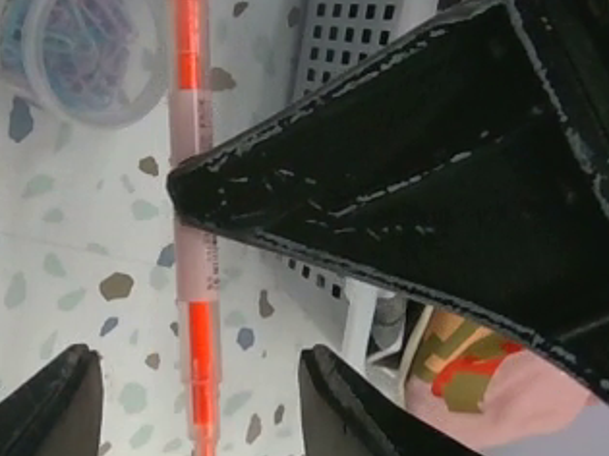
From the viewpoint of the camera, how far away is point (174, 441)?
41.7 centimetres

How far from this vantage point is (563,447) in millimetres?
642

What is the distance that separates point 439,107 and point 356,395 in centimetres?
6.3

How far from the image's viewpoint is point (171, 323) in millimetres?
392

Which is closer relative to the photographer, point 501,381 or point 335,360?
point 335,360

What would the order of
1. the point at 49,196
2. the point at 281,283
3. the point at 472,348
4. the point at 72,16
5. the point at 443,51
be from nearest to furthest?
the point at 443,51, the point at 72,16, the point at 49,196, the point at 472,348, the point at 281,283

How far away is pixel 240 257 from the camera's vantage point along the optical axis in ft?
1.358

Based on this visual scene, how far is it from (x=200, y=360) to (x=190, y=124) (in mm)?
54

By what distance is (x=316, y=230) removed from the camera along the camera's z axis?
161mm

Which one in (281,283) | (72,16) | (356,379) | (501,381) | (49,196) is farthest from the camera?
(281,283)

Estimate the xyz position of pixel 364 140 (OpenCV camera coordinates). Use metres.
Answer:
(0.011, -0.017, 0.155)

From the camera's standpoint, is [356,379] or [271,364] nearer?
[356,379]

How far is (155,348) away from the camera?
389 mm

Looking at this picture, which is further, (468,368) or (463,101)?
(468,368)

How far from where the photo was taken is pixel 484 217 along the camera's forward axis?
0.150m

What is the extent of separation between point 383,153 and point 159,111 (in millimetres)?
218

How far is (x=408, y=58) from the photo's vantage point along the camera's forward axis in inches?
5.77

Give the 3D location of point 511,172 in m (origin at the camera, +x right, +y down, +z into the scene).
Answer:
(0.038, -0.010, 0.147)

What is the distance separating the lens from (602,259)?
144 mm

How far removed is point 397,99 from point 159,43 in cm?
16.0

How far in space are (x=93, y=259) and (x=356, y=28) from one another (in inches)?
6.27

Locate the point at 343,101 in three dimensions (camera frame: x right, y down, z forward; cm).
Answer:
(0.7, -2.5, 15.3)

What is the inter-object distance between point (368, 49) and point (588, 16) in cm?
21.3
